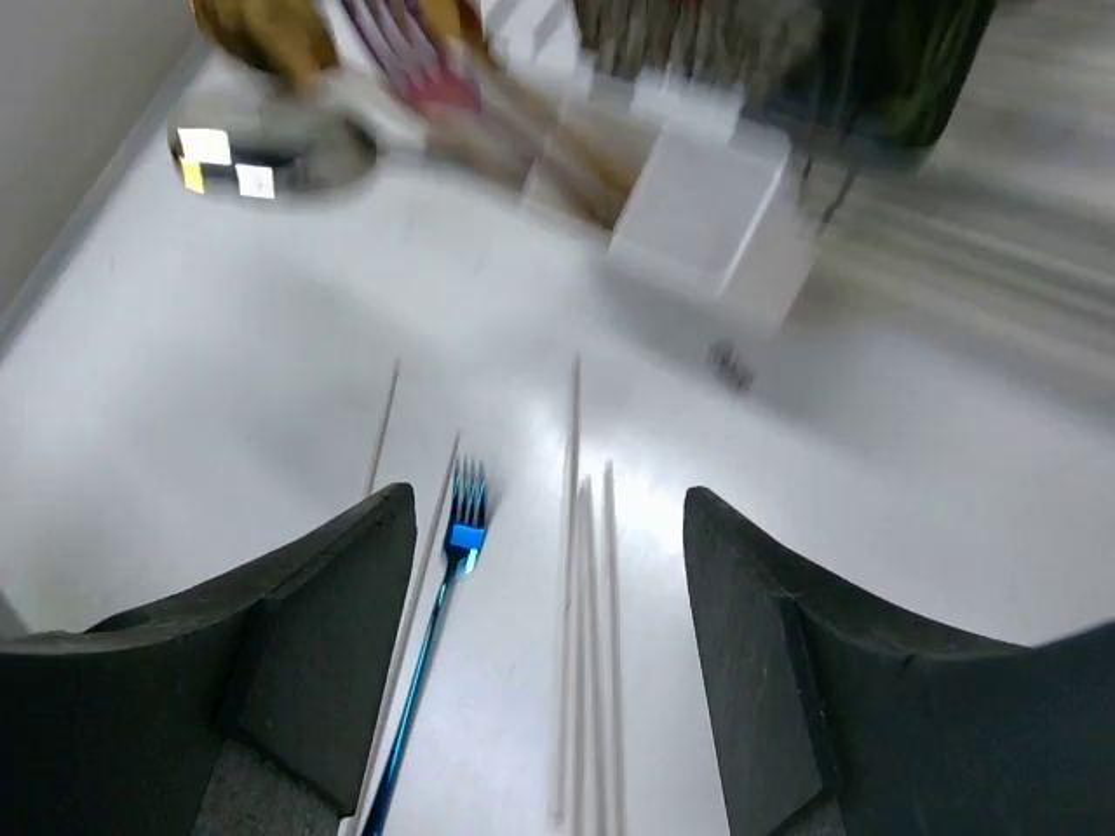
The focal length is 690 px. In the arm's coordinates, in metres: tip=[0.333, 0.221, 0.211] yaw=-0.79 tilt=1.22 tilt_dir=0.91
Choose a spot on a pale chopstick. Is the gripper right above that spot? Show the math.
Pale chopstick: at (560, 788)
Where the gripper would land: (708, 579)
Offset right in the picture: about -0.075 m
Offset up in the picture: about -0.093 m
Picture right, in the arm's axes = (cos(yaw), sin(yaw)) = (cos(-0.79), sin(-0.79)) = (0.704, -0.710)
Picture up, in the arm's axes = (-sin(yaw), cos(yaw)) = (0.710, 0.704)
Move = offset right * picture right + offset up * picture up = -0.075 * (0.704, -0.710) + (-0.093) * (0.710, 0.704) = (-0.119, -0.012) m
Target = tip + move = (0.333, 0.221) + (-0.119, -0.012) = (0.214, 0.209) m
Distance to move = sqrt((-0.119)^2 + (-0.012)^2) = 0.120 m
Lined up (within 0.02 m)? 0.120 >= 0.02, so no
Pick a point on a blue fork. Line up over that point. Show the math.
Blue fork: at (466, 530)
Where the gripper would land: (708, 579)
Offset right in the picture: about -0.127 m
Offset up in the picture: about 0.029 m
Picture right, in the arm's axes = (cos(yaw), sin(yaw)) = (cos(-0.79), sin(-0.79)) = (0.704, -0.710)
Picture up, in the arm's axes = (-sin(yaw), cos(yaw)) = (0.710, 0.704)
Move = offset right * picture right + offset up * picture up = -0.127 * (0.704, -0.710) + 0.029 * (0.710, 0.704) = (-0.069, 0.111) m
Target = tip + move = (0.333, 0.221) + (-0.069, 0.111) = (0.264, 0.332) m
Distance to move = sqrt((-0.069)^2 + 0.111^2) = 0.131 m
Lined up already (within 0.02 m)? 0.131 >= 0.02, so no
